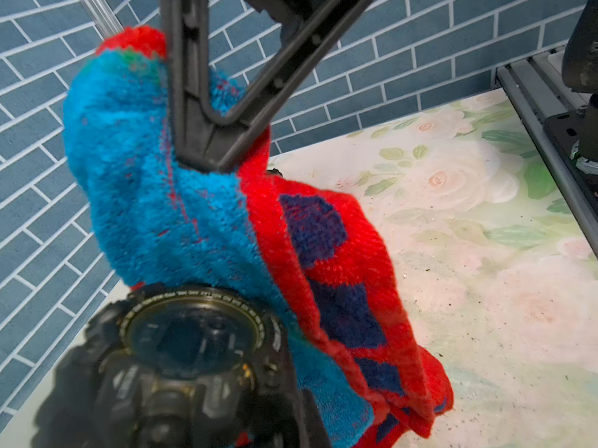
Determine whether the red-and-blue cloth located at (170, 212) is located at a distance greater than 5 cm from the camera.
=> Yes
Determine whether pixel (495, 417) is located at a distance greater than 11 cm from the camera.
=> Yes
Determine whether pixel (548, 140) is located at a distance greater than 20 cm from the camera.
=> Yes
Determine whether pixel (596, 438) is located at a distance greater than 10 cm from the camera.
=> Yes
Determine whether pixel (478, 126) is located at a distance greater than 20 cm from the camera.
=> Yes
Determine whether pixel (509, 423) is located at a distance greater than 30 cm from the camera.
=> No
